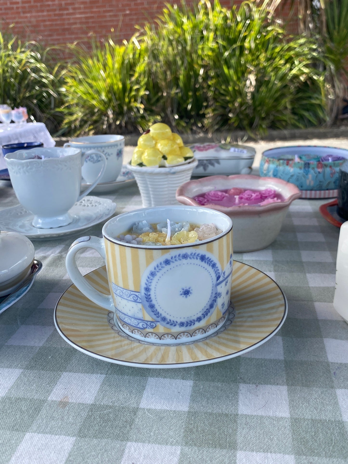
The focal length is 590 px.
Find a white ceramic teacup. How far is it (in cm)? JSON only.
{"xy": [163, 277], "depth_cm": 43.6}
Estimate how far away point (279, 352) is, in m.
0.461
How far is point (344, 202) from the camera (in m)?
0.637
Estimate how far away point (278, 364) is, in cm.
44.9
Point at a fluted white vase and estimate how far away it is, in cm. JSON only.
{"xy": [161, 182], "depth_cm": 76.2}
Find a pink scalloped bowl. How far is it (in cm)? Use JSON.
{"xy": [245, 217], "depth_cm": 60.2}
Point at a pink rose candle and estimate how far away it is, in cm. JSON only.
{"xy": [239, 197], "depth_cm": 67.5}
